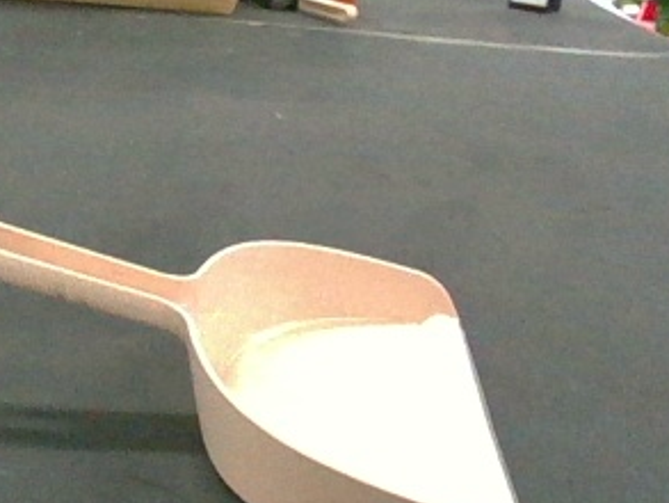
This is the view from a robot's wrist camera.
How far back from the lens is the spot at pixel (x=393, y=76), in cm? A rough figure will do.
roughly 127 centimeters
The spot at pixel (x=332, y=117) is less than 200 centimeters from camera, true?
yes
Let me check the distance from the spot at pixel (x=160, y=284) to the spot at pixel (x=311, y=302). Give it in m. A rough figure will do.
roughly 0.13 meters
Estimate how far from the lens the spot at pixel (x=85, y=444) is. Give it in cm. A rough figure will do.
roughly 44 centimeters
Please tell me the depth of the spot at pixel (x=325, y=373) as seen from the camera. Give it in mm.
roughly 514 millimeters
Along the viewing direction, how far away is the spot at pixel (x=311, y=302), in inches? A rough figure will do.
roughly 23 inches
